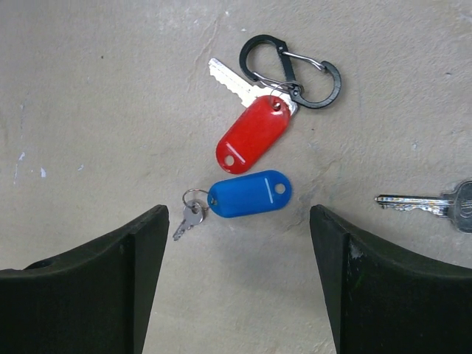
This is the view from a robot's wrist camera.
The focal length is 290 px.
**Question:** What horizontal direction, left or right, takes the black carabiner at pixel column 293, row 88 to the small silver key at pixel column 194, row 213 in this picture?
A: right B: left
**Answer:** B

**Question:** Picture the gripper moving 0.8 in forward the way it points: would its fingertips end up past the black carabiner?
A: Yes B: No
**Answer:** B

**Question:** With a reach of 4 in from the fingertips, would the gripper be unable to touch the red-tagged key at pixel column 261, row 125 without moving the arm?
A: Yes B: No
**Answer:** B

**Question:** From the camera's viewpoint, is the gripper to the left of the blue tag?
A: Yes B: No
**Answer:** A

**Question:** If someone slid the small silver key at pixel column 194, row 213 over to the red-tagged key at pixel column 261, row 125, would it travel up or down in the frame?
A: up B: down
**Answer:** A

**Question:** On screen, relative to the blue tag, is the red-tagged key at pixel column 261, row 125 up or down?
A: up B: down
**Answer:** A

